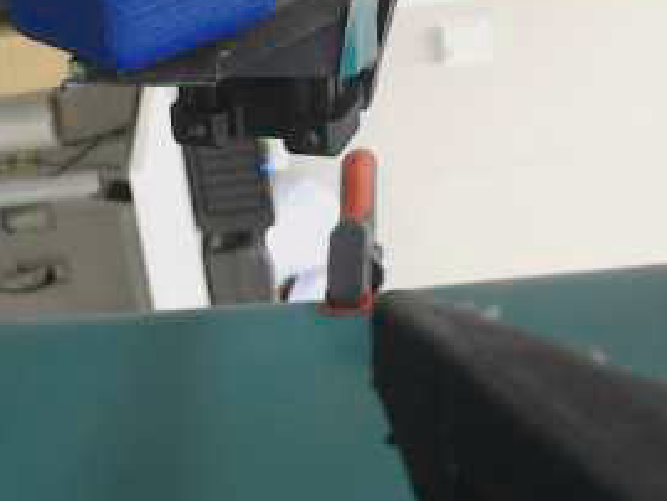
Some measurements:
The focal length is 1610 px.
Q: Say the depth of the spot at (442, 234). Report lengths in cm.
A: Approximately 281.8 cm.
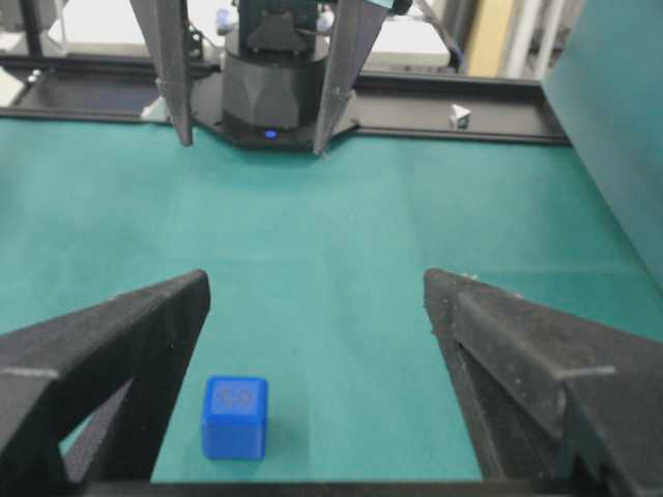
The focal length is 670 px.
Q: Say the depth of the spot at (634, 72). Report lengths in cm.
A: Approximately 67.7 cm.
